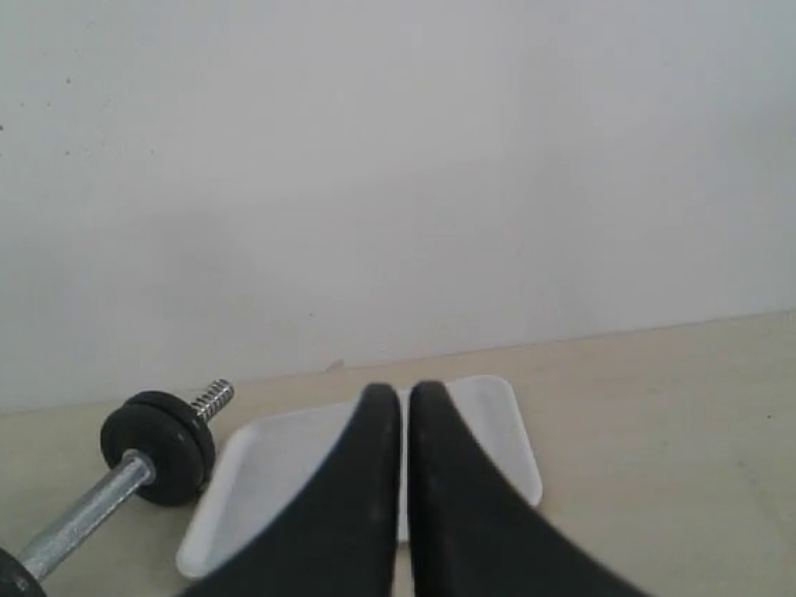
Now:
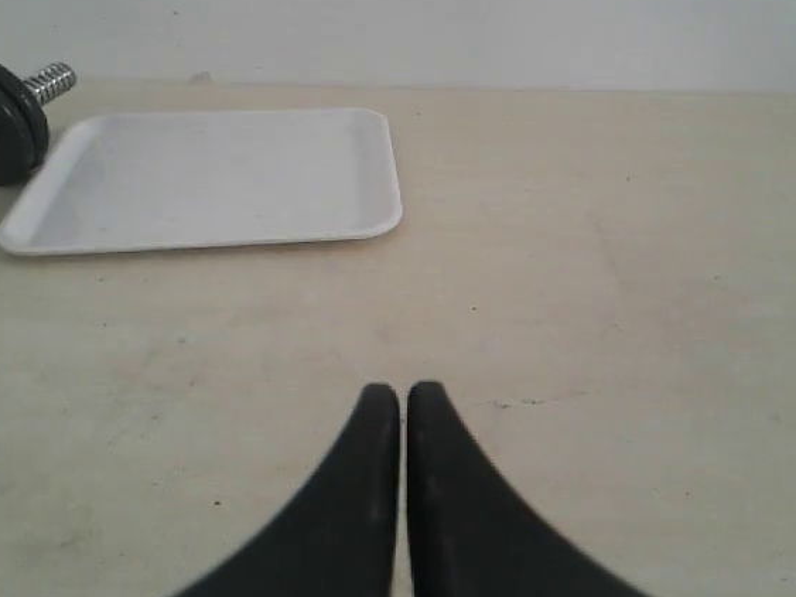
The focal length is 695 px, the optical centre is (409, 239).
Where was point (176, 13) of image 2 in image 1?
[311, 316]
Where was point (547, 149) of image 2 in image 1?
[675, 392]
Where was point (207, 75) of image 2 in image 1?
[341, 363]
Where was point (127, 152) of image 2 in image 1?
[280, 452]
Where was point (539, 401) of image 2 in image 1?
out of view
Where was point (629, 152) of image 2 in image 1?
[762, 384]
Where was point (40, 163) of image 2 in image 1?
[208, 478]
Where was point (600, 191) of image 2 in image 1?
[741, 434]
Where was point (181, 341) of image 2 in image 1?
out of view
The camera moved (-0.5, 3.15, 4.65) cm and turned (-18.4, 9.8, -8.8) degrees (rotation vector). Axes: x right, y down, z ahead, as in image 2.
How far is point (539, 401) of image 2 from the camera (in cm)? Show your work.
In image 1: out of view, so can't triangulate
Estimated depth ~ 35.0 cm
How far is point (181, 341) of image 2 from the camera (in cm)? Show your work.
In image 1: out of view, so can't triangulate
Estimated depth ~ 38.3 cm
